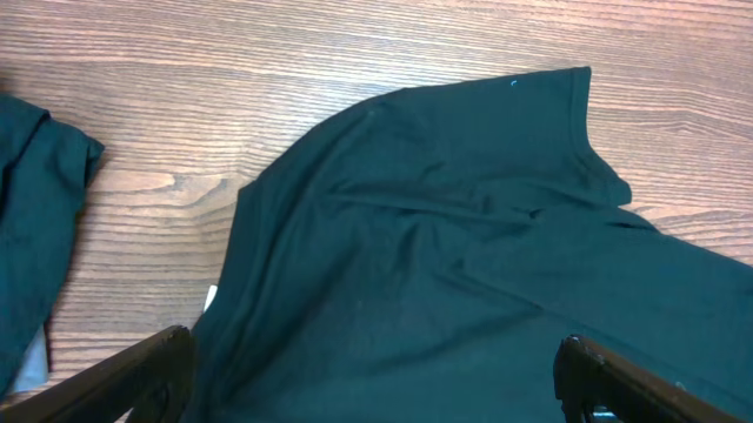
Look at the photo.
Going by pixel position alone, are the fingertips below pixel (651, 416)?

no

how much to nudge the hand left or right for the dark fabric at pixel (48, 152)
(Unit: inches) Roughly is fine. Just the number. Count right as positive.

-8

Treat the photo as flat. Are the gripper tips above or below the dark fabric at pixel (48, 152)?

below

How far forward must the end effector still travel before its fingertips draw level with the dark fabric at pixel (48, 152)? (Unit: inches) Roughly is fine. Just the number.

6

